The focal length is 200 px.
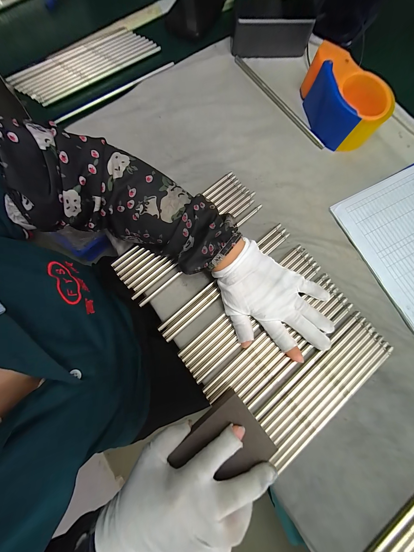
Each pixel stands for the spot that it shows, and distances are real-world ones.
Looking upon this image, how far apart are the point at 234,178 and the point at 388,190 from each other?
0.239 metres

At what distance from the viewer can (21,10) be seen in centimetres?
44.1

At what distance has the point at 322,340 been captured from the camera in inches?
9.87

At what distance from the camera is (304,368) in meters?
0.259

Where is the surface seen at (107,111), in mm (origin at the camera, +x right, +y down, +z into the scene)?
(-167, -275, 338)

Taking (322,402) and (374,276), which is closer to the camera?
(322,402)

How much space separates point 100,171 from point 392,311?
39.5 cm

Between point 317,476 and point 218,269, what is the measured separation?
0.907ft

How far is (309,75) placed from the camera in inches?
12.86

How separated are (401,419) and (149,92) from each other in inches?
24.05

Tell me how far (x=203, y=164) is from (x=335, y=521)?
0.498m

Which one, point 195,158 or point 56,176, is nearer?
point 56,176

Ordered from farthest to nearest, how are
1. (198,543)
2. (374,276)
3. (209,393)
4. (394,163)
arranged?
1. (394,163)
2. (374,276)
3. (209,393)
4. (198,543)

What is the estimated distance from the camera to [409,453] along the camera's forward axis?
0.248 metres

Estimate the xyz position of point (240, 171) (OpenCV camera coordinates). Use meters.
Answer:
(0.054, -0.168, 0.324)

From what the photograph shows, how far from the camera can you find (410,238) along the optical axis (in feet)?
0.974

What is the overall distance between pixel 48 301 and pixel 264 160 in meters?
0.345

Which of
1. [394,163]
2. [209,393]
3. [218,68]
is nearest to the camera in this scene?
[209,393]

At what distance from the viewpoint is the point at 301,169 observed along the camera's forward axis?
325mm

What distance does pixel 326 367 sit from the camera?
260mm

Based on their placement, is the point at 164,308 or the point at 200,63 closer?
the point at 164,308

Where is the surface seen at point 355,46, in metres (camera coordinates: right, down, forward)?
(0.278, -0.431, 0.379)

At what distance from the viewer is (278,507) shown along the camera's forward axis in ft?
2.225
